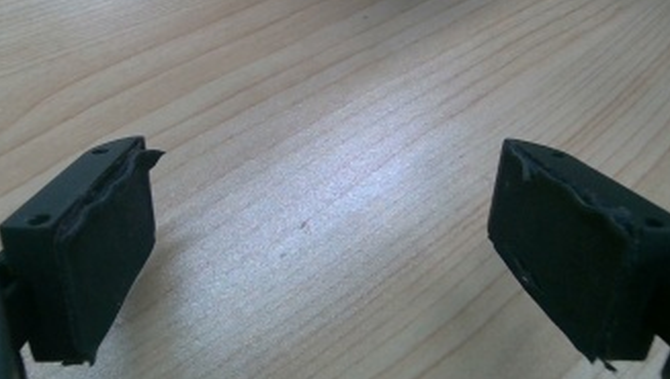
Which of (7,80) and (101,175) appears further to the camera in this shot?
(7,80)

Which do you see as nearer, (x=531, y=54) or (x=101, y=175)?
(x=101, y=175)

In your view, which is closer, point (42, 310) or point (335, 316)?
point (42, 310)

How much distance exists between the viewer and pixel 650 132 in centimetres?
15.4

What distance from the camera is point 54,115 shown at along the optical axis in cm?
12.1

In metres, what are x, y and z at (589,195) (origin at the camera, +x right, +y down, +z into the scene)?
(0.042, 0.001, 0.077)

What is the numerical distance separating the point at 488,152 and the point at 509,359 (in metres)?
0.06

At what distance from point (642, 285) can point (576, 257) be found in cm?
1.0

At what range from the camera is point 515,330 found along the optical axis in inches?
4.50

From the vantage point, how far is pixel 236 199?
11.8cm

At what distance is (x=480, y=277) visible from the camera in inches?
4.71

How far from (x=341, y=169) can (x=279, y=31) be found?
0.06 m

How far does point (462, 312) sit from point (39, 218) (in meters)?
0.10

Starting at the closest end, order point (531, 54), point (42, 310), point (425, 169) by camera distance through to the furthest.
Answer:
1. point (42, 310)
2. point (425, 169)
3. point (531, 54)

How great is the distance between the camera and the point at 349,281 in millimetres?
113

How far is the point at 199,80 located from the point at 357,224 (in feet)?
0.22

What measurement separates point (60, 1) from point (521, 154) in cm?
15.1

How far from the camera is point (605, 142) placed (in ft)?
0.49

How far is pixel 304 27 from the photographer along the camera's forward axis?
0.499 ft

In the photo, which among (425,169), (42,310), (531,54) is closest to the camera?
(42,310)

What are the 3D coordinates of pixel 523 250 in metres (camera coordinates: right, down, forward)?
(0.038, 0.012, 0.093)

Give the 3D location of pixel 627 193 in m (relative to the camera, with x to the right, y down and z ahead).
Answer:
(0.048, 0.001, 0.078)

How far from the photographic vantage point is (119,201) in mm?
78
